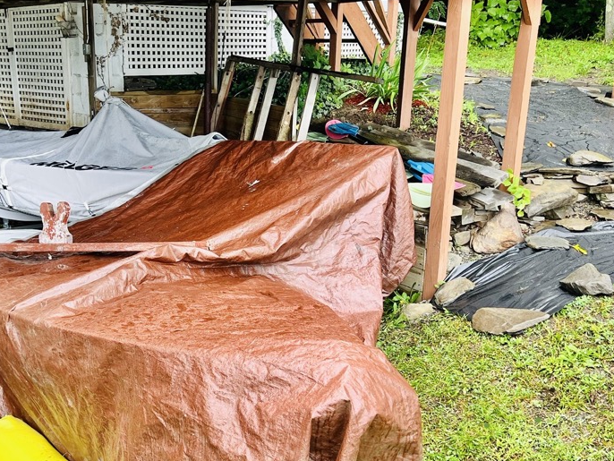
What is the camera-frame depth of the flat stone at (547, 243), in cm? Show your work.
Opposite edges: (525, 242), (569, 242)
True size across the line of sight ≈ 35.3 cm
Size in pixels = 569 - 525 = 44 px
Focal length ≈ 700 px
Depth = focal length · true size / size in pixels = 700 · 35.3 / 44 = 561.6 cm
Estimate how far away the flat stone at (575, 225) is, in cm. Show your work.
Opposite edges: (556, 223), (593, 223)
True size across the line of sight ≈ 31.5 cm
Size in pixels = 593 - 556 = 37 px
Depth = focal length · true size / size in pixels = 700 · 31.5 / 37 = 595.9 cm
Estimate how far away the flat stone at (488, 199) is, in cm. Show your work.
Opposite edges: (476, 192), (511, 200)
True size across the line of sight ≈ 29.6 cm
Size in pixels = √((511 - 476)² + (200 - 192)²) = 36 px
Depth = focal length · true size / size in pixels = 700 · 29.6 / 36 = 575.6 cm
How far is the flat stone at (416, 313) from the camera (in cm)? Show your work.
Opposite edges: (400, 315), (436, 311)
True size across the line of sight ≈ 26.2 cm
Size in pixels = √((436 - 400)² + (315 - 311)²) = 36 px
Depth = focal length · true size / size in pixels = 700 · 26.2 / 36 = 509.4 cm
